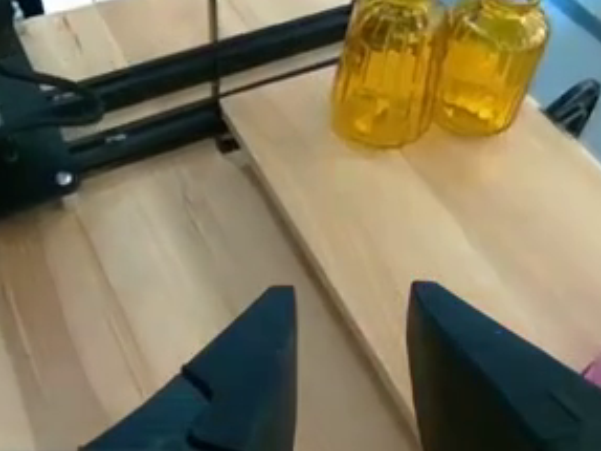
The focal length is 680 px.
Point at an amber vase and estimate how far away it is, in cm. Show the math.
Position in the image: (386, 70)
Opposite edges: (343, 45), (432, 58)
Size in the image = sqrt((432 - 343)**2 + (58 - 45)**2) = 90 px
Actual size ~ 5.2 cm
Depth = focal length * actual size / size in the image = 680 * 5.2 / 90 = 39.3 cm
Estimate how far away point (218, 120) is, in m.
0.487
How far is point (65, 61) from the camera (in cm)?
52.9
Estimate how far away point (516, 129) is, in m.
0.450
